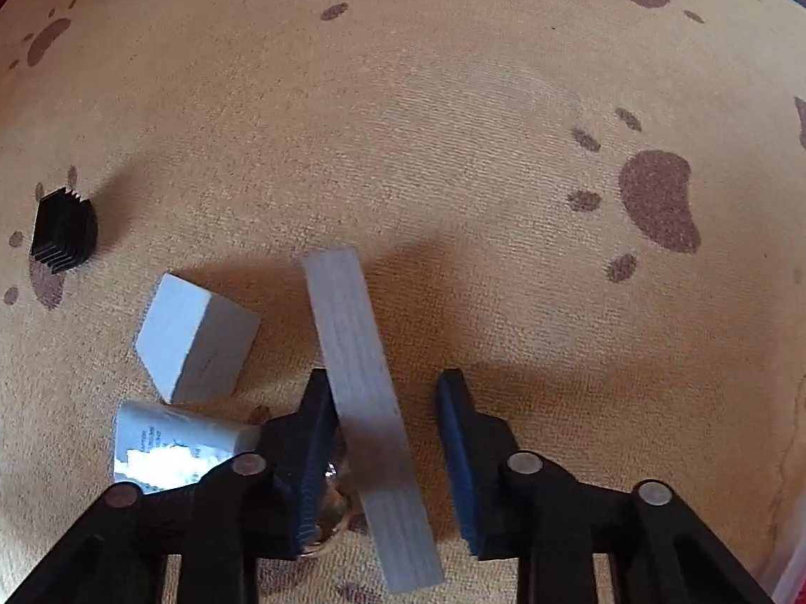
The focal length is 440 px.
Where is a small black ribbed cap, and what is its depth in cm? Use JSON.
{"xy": [63, 231], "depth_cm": 12.8}
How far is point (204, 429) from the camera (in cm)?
10.9
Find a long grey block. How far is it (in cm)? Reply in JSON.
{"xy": [367, 393], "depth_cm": 10.0}
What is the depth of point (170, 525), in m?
0.06
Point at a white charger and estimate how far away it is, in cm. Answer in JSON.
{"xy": [162, 450], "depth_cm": 10.6}
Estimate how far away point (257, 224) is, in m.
0.14
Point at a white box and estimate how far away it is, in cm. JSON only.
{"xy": [194, 340], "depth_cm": 9.4}
